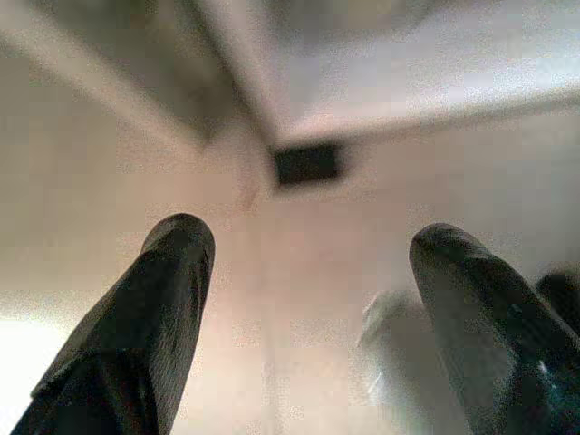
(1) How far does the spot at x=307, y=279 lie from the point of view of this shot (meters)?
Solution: ~0.607 m
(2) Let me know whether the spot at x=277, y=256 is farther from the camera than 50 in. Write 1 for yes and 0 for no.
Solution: 0
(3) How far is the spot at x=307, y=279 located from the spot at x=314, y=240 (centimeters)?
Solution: ~6.5 cm
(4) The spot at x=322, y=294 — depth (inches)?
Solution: ~23.7 in
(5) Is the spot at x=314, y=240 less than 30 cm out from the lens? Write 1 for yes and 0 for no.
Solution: 0
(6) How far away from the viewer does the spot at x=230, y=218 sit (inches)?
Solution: ~25.0 in
